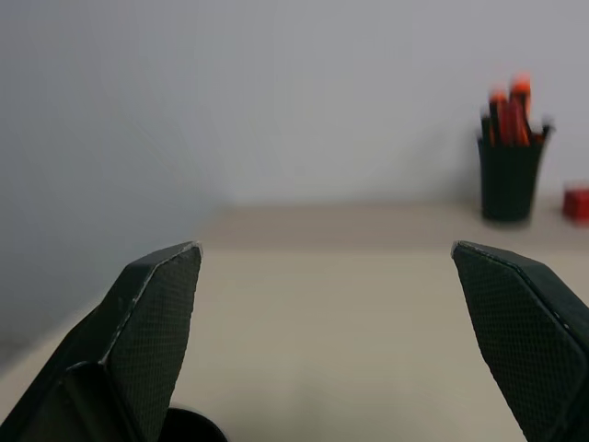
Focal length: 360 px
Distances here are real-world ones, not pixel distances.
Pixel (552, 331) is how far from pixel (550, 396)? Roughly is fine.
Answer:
The distance is about 1 cm.
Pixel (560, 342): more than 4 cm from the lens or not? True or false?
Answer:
True.
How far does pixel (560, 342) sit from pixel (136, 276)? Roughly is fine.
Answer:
Looks like 8 cm.
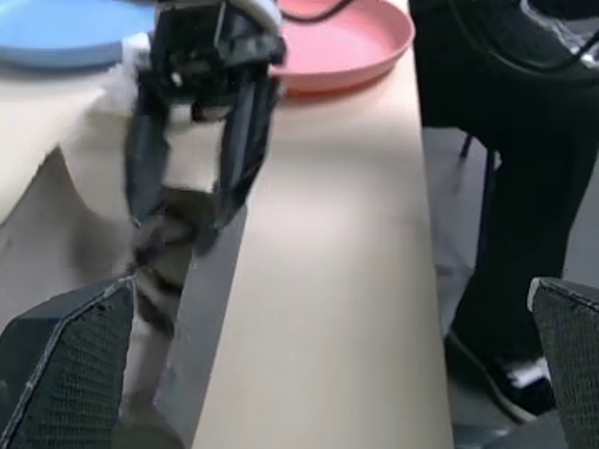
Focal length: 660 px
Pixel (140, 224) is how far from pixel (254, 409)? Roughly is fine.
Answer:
The distance is about 11 cm.
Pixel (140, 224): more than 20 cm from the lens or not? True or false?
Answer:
True.
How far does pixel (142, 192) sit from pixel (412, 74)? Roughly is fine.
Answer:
Looks like 30 cm.
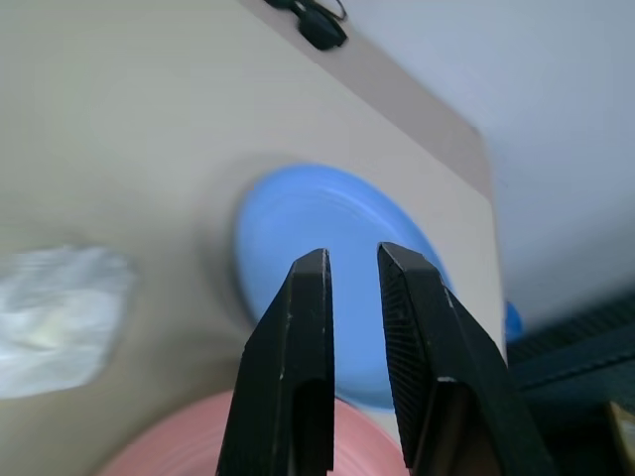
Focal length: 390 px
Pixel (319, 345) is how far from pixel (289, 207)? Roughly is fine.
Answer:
The distance is about 24 cm.
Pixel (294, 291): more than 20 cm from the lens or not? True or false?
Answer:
False.
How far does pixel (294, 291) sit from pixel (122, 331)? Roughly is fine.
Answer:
Looks like 15 cm.
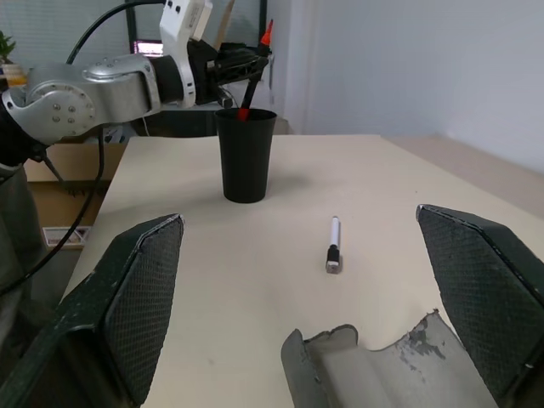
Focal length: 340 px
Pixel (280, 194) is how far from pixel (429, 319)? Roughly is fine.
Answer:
The distance is about 28 cm.
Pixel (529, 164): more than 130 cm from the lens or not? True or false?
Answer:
False.
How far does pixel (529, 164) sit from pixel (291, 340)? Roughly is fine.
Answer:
Looks like 72 cm.
